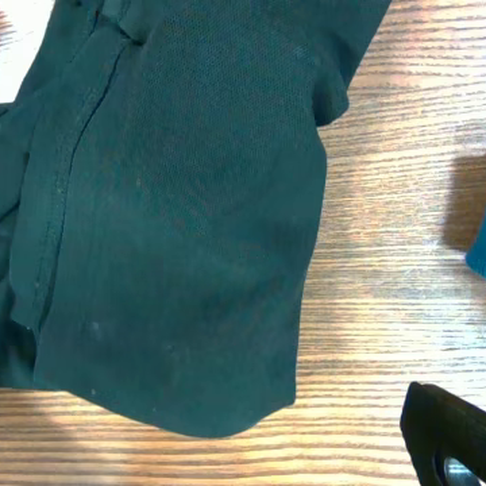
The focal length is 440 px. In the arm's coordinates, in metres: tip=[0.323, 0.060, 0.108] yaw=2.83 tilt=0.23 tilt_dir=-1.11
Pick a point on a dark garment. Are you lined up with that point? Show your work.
Dark garment: pixel (51, 242)
Spot straight below the gripper: (237, 275)
Gap right in the image ≈ -0.084 m
Gap up in the image ≈ 0.007 m
Image right, in the arm's axes = (cos(yaw), sin(yaw)) = (cos(2.83), sin(2.83)) = (-0.952, 0.307)
Image up, in the arm's axes = (-sin(yaw), cos(yaw)) = (-0.307, -0.952)
Move = gap right × image right + gap up × image up = -0.084 × (-0.952, 0.307) + 0.007 × (-0.307, -0.952) = (0.078, -0.032) m
Goal = tip + move = (0.323, 0.060) + (0.078, -0.032) = (0.401, 0.028) m
Distance to move = √(0.078² + (-0.032)²) = 0.084 m
Lined up (within 0.02 m)? 0.084 ≥ 0.02, so no
